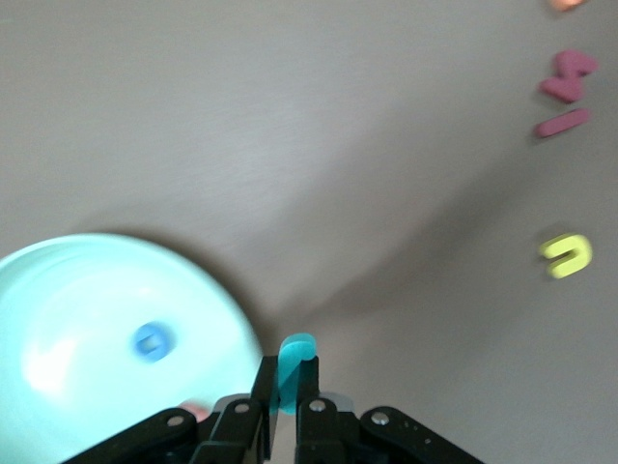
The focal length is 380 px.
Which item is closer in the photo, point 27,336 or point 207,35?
point 207,35

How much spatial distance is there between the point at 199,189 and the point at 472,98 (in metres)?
0.17

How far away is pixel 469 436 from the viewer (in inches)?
10.20

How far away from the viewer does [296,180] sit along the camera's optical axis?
0.762 ft

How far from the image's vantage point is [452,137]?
0.23 metres

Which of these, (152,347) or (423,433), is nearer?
(423,433)

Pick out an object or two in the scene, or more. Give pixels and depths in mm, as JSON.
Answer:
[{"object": "green plate", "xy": [58, 290], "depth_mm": 238}]

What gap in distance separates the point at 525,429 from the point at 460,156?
194 millimetres

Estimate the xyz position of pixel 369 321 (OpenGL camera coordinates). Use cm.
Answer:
(3.8, -5.6, -24.6)

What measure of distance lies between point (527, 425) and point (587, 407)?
0.04 m

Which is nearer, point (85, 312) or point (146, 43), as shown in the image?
point (146, 43)

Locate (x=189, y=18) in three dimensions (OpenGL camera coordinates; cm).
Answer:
(-7.2, 12.8, -21.8)

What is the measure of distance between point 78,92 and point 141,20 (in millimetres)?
58

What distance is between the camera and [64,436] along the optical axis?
25.6cm

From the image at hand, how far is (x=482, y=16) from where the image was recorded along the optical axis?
215 mm

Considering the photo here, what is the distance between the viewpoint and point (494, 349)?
24.8cm

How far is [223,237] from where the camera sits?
23.8 centimetres

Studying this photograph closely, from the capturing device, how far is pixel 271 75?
223 millimetres
